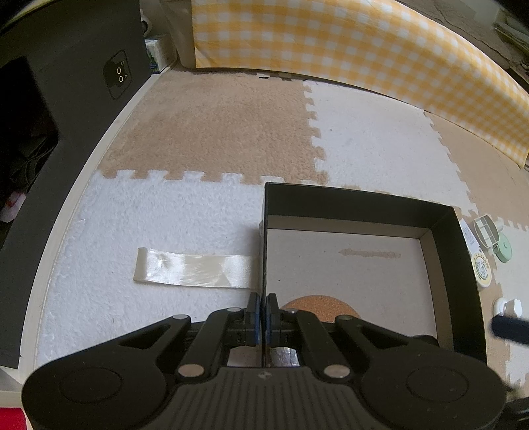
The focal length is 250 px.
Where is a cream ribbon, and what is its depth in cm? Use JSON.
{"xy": [195, 266], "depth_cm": 22.0}
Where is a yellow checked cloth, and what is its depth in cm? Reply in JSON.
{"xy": [347, 43], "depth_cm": 32.3}
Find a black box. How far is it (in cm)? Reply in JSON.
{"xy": [364, 205], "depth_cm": 21.0}
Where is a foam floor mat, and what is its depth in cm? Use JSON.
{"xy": [205, 126], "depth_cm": 32.1}
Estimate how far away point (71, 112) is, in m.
0.21
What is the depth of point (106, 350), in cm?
6.3
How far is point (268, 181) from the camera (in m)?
0.28
